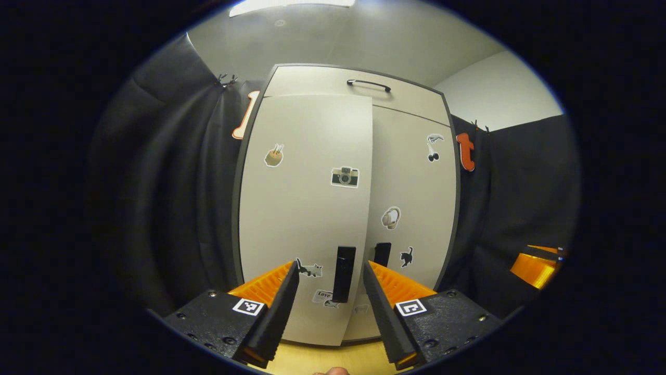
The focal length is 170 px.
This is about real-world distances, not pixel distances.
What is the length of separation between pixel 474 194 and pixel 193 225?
132.7 centimetres

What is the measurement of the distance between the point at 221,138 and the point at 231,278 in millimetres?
706

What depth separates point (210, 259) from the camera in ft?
1.572

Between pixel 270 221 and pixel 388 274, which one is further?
pixel 270 221

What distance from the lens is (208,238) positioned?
0.494m

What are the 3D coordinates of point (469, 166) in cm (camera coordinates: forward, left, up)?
(66.5, -71.8, 13.7)

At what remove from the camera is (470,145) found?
26.26 inches

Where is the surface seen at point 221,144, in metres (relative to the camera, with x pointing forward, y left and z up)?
(0.561, 0.475, 0.215)

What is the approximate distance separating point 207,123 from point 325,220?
0.631m

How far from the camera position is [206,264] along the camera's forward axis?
45.6 centimetres

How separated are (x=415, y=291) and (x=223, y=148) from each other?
2.512ft

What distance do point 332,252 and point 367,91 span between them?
15.14 inches

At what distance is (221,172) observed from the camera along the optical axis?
1.860 feet

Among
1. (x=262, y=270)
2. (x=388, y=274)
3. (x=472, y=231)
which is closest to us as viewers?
(x=388, y=274)

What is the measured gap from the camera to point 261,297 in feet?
0.254

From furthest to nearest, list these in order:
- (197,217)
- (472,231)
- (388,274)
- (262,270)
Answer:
(472,231)
(197,217)
(262,270)
(388,274)

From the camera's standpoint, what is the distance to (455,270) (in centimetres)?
62.5

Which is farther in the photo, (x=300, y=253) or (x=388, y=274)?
(x=300, y=253)

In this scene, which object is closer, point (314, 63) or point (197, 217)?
point (314, 63)

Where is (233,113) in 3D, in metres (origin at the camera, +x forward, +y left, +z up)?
(0.587, 0.467, 0.399)

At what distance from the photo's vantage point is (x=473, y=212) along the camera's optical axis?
666 millimetres

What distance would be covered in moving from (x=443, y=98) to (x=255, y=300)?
0.607 m

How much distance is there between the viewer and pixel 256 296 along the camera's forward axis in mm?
77
